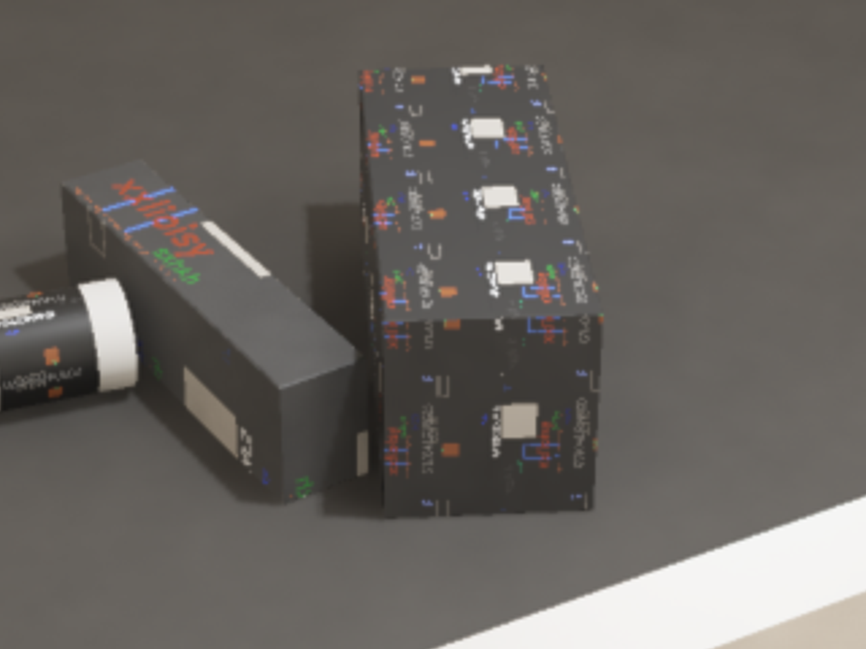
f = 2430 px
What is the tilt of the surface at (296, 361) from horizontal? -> Roughly 0 deg.
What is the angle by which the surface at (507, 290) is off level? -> Roughly 0 deg.
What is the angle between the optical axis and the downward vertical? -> Roughly 57 deg.
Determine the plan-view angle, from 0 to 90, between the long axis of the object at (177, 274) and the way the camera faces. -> Roughly 34 deg.
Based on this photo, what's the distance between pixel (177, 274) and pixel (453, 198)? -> Roughly 114 mm.
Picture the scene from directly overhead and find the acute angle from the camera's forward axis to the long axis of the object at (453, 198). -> Roughly 4 deg.
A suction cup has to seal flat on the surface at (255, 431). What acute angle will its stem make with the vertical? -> Roughly 90 deg.
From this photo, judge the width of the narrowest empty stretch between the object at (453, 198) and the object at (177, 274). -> Roughly 5 mm.
